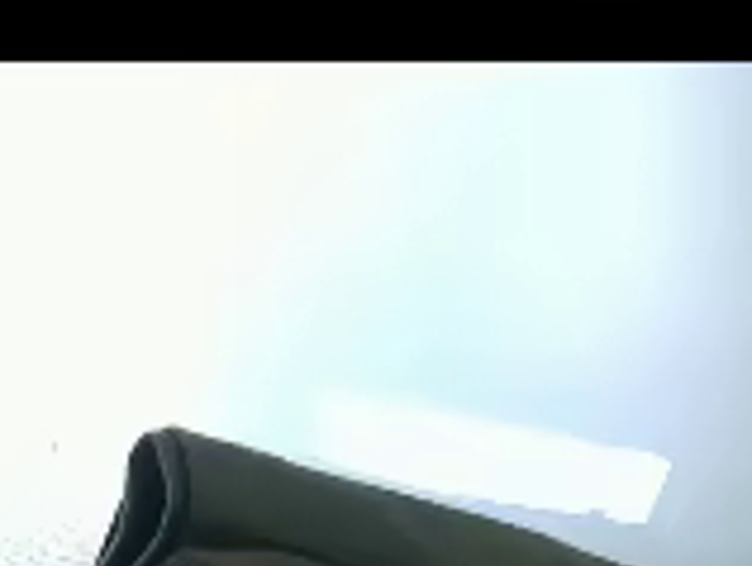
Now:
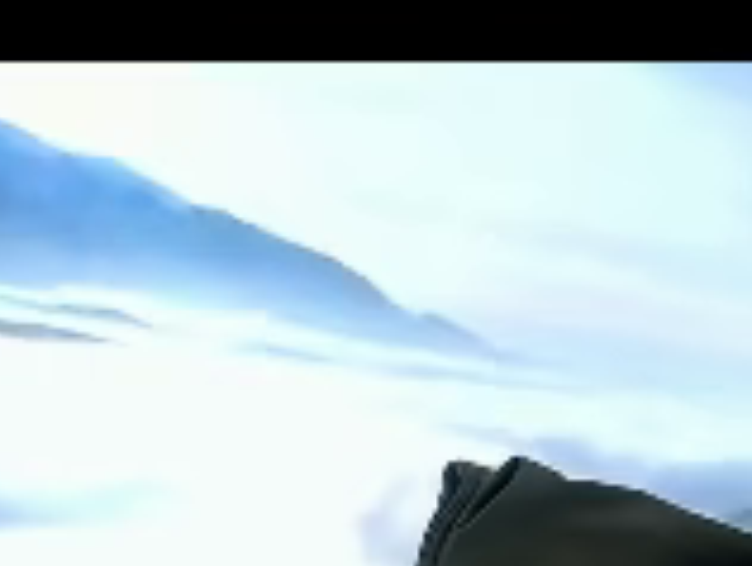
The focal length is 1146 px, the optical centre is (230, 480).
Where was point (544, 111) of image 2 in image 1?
out of view
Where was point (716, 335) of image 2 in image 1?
out of view
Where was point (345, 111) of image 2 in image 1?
out of view
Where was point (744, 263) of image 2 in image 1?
out of view
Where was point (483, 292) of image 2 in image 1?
out of view
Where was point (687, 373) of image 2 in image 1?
out of view
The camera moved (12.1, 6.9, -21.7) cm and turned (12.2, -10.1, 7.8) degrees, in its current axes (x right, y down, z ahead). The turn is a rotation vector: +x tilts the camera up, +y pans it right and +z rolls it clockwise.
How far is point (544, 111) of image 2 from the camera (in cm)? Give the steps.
Match in image 1: out of view, so can't triangulate
Depth ≈ 45.4 cm
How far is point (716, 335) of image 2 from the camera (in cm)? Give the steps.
Match in image 1: out of view, so can't triangulate
Depth ≈ 49.9 cm
